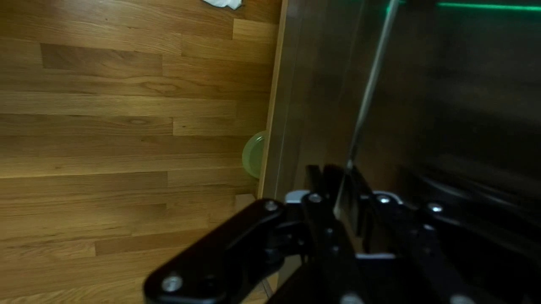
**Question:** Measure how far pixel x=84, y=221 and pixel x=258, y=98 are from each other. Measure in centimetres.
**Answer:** Approximately 62.9 cm.

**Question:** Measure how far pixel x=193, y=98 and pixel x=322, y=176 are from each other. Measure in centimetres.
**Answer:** Approximately 79.9 cm.

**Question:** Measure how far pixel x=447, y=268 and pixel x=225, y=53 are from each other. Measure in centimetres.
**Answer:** Approximately 87.1 cm.

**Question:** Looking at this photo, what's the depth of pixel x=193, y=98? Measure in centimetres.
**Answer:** Close to 89.0 cm.

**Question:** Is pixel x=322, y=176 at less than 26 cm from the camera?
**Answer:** Yes

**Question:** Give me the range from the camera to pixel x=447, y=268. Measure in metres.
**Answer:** The camera is 0.081 m from pixel x=447, y=268.

